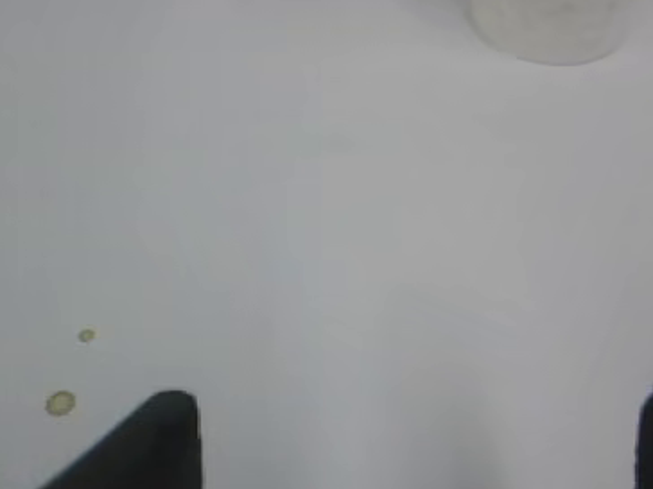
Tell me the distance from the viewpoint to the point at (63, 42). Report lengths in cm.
28.2 cm

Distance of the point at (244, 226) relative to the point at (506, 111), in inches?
3.4 in

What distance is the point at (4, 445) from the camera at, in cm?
19.6 cm

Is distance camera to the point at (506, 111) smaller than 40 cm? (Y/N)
Y

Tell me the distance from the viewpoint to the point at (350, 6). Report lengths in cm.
29.4 cm

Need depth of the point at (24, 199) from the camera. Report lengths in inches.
9.5 in

